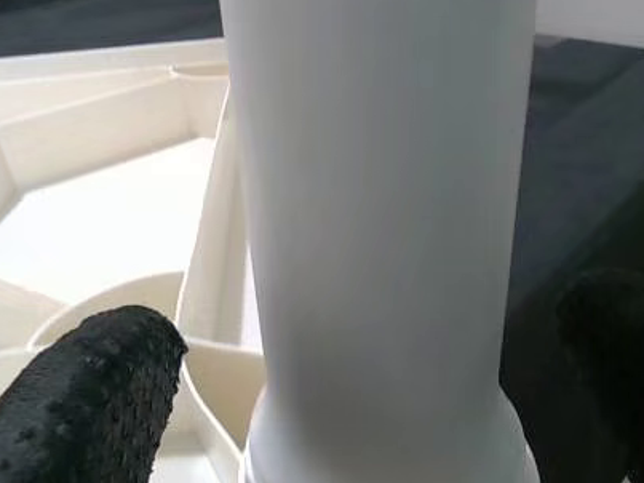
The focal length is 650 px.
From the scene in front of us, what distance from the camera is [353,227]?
3.20 inches

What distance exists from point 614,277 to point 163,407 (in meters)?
0.068

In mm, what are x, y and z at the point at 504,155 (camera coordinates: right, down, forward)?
(24, -11, 85)

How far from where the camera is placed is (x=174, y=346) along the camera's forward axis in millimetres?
92

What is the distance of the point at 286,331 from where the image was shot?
3.67 inches

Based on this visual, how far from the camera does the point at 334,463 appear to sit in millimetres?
97

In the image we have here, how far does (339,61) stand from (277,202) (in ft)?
0.068

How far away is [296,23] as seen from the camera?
73mm

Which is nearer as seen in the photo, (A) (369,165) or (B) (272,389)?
(A) (369,165)

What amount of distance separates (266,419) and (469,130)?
57 mm

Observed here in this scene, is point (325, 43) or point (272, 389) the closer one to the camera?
point (325, 43)

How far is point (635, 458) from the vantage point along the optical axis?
82 mm

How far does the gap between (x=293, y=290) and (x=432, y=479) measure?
37 millimetres

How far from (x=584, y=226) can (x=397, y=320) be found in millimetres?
213

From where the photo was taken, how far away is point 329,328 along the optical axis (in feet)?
0.291

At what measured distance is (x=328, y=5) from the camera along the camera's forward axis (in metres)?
0.071

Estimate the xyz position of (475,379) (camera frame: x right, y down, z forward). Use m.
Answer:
(0.023, 0.021, 0.097)

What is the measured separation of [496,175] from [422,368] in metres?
0.029

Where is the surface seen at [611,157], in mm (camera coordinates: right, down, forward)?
(146, -42, 327)

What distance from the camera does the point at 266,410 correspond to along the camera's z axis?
106 mm
